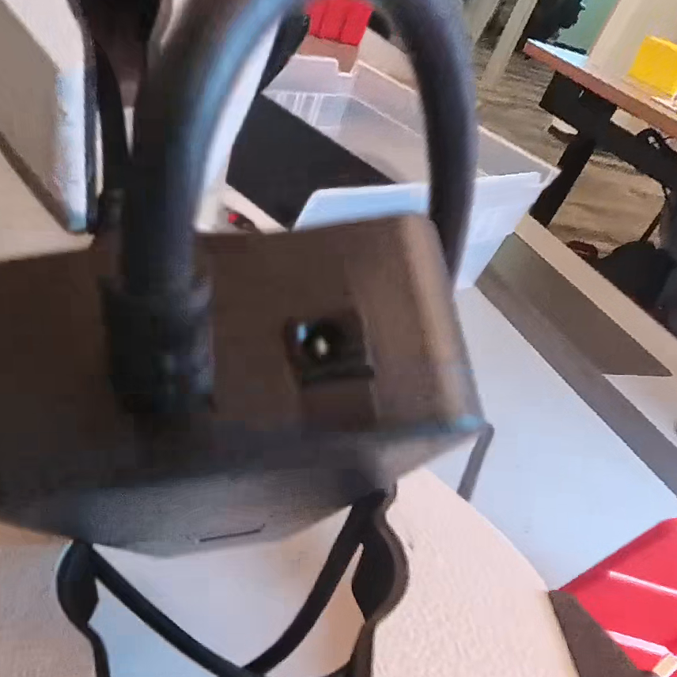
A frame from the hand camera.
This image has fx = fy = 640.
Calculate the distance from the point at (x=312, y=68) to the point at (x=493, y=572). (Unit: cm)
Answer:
Straight-line distance, the point at (x=312, y=68) to the point at (x=493, y=572): 56.4 centimeters.
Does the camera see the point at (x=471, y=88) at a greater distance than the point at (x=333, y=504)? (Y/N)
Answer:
N
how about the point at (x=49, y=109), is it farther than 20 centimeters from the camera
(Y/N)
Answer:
N
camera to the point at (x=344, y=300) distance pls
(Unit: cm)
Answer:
The point at (x=344, y=300) appears at a camera distance of 5.8 centimeters.
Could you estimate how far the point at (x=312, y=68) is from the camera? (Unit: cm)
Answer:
The camera is separated from the point at (x=312, y=68) by 60.1 centimeters.
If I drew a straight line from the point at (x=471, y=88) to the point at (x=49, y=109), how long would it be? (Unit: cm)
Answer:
The distance from the point at (x=471, y=88) to the point at (x=49, y=109) is 6.2 centimeters.
